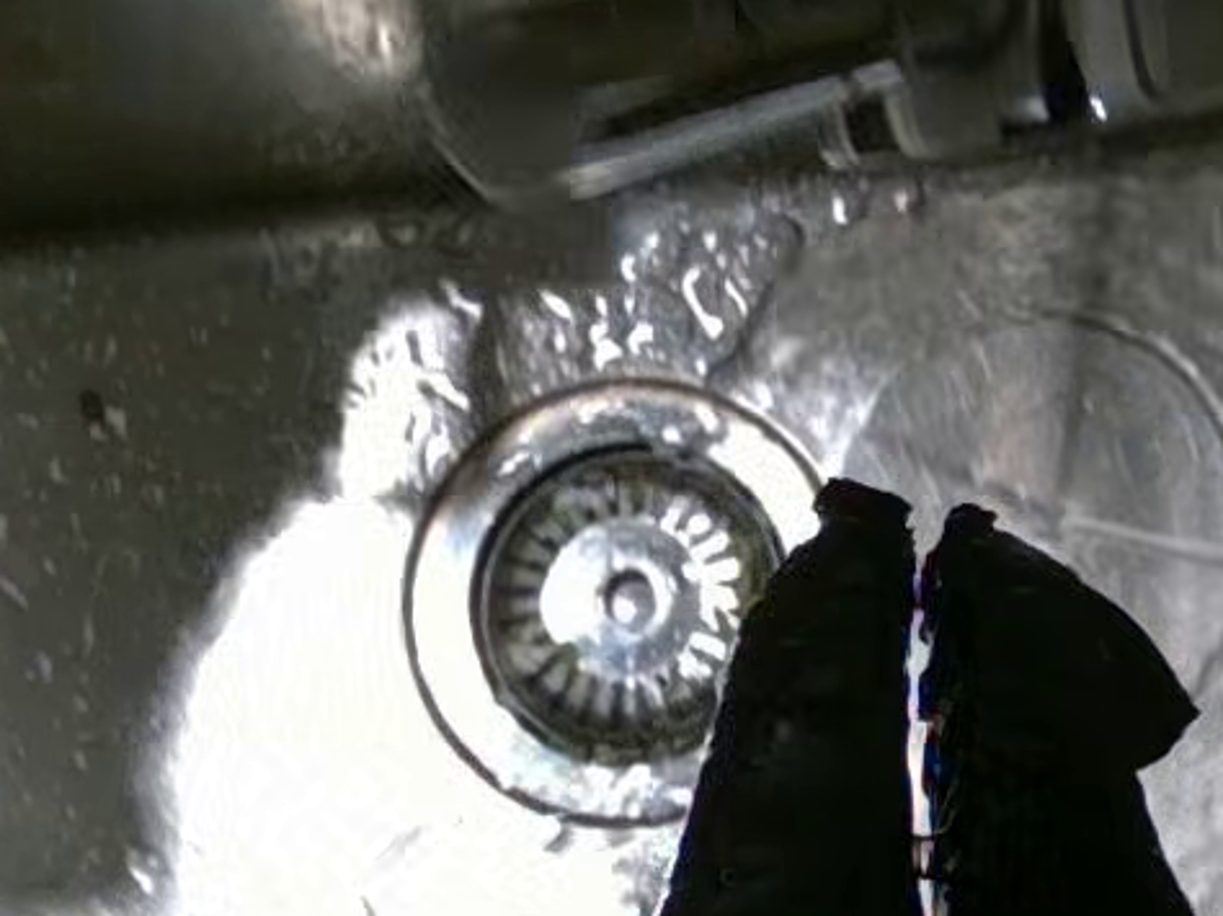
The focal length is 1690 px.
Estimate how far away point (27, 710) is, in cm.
41.6
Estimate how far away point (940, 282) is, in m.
0.455
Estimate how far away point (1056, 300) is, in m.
0.463
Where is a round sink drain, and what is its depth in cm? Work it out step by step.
Location: (615, 522)
Opposite edges: (501, 784), (681, 384)
Apparent size = sqrt((681 - 501)**2 + (784 - 384)**2) = 439 px
True size ~ 11.7 cm
Depth = focal length * true size / apparent size = 1690 * 11.7 / 439 = 45.0 cm
